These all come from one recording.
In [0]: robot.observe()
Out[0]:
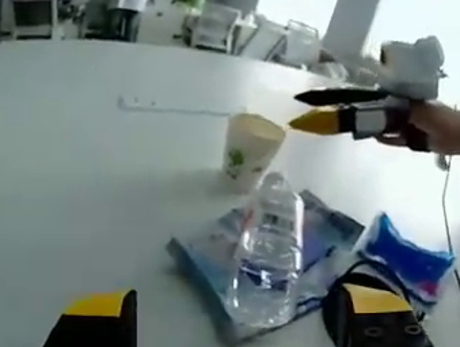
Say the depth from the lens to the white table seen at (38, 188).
27.0 centimeters.

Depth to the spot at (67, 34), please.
223.1 centimeters.

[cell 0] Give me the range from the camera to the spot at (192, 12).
302.1 centimeters.

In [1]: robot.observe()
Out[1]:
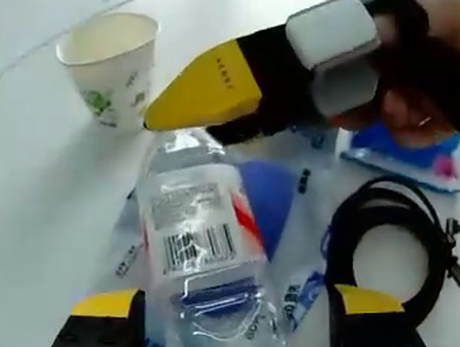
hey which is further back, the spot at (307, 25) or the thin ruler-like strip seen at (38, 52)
The thin ruler-like strip seen at (38, 52).

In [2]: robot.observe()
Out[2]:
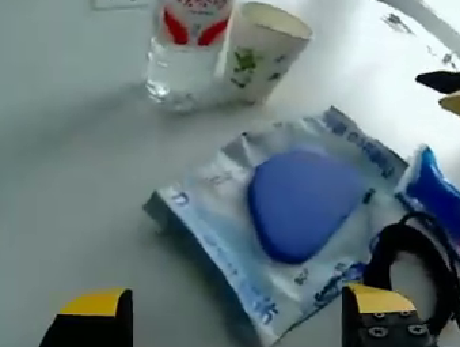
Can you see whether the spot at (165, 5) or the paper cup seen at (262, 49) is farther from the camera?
The paper cup seen at (262, 49).

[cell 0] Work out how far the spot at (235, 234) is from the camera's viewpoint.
29.1 centimeters.

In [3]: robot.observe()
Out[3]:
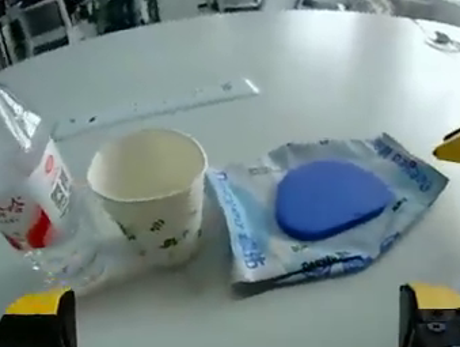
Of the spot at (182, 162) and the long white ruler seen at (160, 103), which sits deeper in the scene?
The long white ruler seen at (160, 103).

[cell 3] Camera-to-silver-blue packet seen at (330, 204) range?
22.4 centimeters.

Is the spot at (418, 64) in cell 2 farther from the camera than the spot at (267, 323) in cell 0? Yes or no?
Yes.

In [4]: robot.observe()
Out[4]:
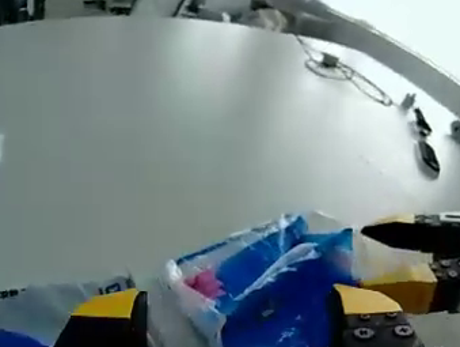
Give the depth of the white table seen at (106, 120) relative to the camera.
30.6 centimeters.

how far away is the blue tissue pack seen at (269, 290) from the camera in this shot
16.3 centimeters.

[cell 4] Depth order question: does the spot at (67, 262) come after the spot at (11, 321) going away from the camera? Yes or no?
Yes.

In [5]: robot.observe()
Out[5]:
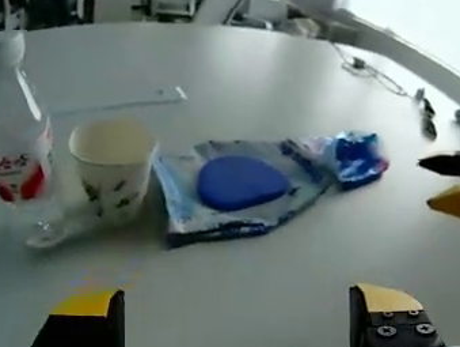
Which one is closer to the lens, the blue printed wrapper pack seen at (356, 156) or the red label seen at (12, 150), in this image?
The red label.

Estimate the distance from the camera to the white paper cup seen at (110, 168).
19.7 centimeters.

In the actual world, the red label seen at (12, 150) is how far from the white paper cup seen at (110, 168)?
7.4 centimeters.

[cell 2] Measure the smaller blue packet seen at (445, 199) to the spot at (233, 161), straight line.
22.6 centimeters.

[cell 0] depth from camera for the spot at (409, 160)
68.6 centimeters.

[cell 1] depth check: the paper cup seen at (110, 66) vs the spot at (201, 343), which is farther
The paper cup seen at (110, 66).

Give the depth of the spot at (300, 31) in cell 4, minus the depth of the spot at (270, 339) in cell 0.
156.9 centimeters.

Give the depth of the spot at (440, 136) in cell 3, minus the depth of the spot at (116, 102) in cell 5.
-10.7 centimeters.

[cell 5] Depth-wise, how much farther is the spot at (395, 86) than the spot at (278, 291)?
72.4 centimeters.

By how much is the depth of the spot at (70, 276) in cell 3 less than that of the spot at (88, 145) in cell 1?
4.4 centimeters.

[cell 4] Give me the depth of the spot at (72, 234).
18.8 centimeters.

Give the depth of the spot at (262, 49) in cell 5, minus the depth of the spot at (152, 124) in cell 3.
49.2 centimeters.

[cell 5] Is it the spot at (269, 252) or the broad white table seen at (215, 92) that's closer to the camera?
The spot at (269, 252).

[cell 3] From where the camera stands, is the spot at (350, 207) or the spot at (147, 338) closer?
The spot at (147, 338).

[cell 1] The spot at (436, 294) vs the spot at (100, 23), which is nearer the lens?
The spot at (436, 294).

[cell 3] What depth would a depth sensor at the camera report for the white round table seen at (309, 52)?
53.5 centimeters.

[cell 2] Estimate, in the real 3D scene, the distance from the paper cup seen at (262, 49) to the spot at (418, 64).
65.4 centimeters.

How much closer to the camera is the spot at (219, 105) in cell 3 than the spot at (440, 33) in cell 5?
118.6 centimeters.

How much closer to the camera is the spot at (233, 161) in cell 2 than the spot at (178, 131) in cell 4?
11.8 centimeters.

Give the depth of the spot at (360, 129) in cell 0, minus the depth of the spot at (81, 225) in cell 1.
9.8 centimeters.

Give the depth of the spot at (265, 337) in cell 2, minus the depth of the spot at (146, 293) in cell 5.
-7.7 centimeters.

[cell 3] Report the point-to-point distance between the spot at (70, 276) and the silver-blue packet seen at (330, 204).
20.7 centimeters.

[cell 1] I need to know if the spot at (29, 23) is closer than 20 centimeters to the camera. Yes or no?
No.

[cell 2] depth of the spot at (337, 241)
19.6 centimeters.

